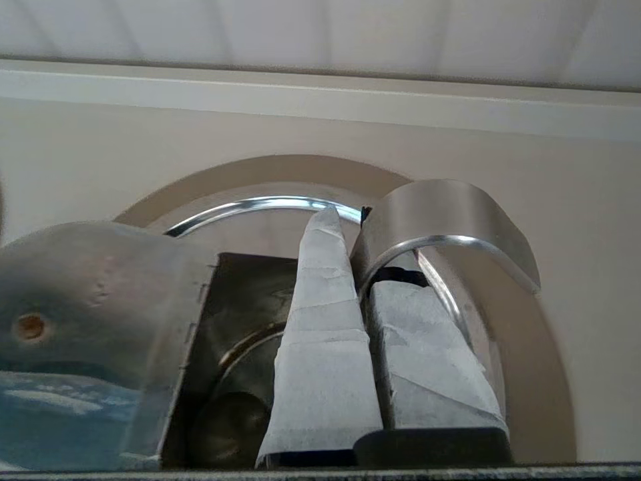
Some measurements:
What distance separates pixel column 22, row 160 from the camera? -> around 34.4 cm
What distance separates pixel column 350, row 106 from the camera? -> around 32.1 cm
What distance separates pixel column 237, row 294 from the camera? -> around 26.6 cm
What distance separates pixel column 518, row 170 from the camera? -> around 29.7 cm
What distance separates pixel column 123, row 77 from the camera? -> around 34.1 cm
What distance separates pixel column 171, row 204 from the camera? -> around 30.2 cm
